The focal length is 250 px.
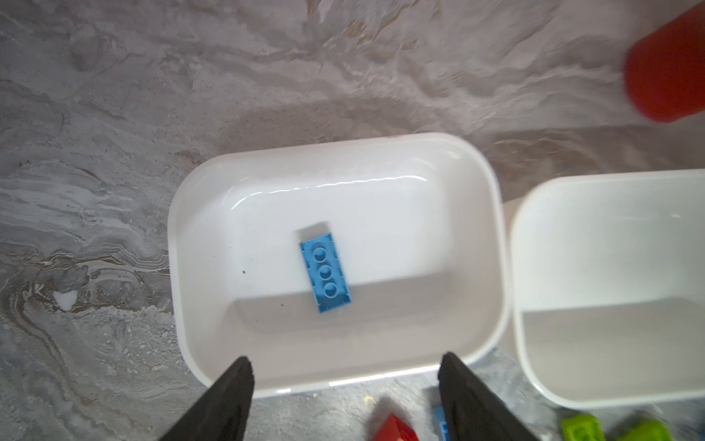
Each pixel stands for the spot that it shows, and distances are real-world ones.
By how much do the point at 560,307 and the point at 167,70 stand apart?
1.457 feet

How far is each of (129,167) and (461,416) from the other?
0.307 meters

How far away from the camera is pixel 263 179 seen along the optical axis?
8.57 inches

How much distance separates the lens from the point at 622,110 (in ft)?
0.852

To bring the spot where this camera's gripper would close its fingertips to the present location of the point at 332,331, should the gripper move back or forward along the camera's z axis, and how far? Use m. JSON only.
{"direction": "forward", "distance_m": 0.137}

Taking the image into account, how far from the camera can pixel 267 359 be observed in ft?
0.681

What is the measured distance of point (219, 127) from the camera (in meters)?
0.238

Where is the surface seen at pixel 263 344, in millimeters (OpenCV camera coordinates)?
(-75, 101, 226)

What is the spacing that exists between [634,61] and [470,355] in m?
0.330

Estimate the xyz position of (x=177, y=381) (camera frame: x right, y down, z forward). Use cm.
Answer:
(-15.7, 13.6, 22.9)

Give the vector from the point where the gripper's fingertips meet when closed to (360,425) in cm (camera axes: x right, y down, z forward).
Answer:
(1.4, 12.9, 14.2)

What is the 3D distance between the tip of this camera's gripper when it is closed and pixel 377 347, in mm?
129

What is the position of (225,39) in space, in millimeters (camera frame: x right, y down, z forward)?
(-118, -170, 241)

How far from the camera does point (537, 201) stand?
0.612 ft

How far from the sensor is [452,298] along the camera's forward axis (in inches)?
9.18

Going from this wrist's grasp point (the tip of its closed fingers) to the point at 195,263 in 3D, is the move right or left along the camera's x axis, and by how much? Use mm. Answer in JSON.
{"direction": "left", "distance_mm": 115}

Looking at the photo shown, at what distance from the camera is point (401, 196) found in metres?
0.240

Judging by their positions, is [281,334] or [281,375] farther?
[281,334]

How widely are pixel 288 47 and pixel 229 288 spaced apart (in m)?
0.226

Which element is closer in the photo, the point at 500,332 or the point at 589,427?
the point at 500,332

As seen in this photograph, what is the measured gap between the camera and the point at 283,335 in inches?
9.08

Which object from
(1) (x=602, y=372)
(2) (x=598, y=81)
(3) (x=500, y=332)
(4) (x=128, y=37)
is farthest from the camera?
(2) (x=598, y=81)

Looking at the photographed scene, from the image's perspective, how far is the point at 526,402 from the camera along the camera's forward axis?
24.7cm

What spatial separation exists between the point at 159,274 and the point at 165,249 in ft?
0.073

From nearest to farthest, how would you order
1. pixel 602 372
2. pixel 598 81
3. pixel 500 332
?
pixel 500 332
pixel 602 372
pixel 598 81

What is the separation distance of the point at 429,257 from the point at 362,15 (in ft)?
0.772

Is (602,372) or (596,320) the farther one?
(596,320)
